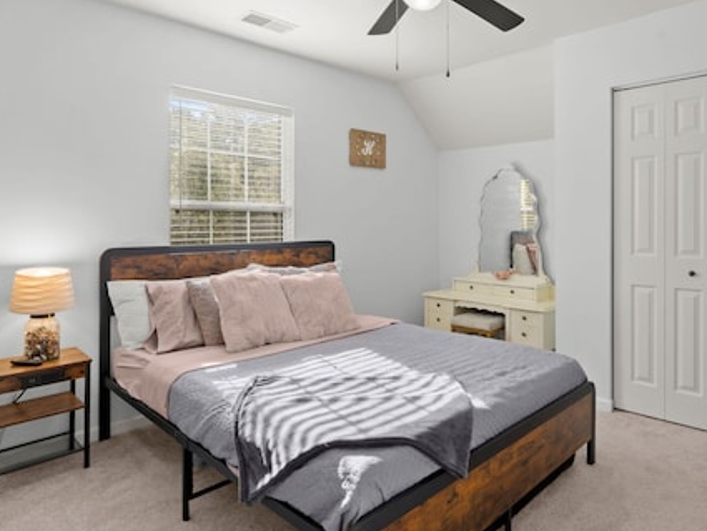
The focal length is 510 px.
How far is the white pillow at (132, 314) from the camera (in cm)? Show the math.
Opposite edges: (126, 280), (134, 348)
Actual size ~ 39.7 cm
Size in pixels = sqrt((134 - 126)**2 + (348 - 280)**2) = 68 px
Depth = focal length * actual size / size in pixels = 510 * 39.7 / 68 = 297.8 cm
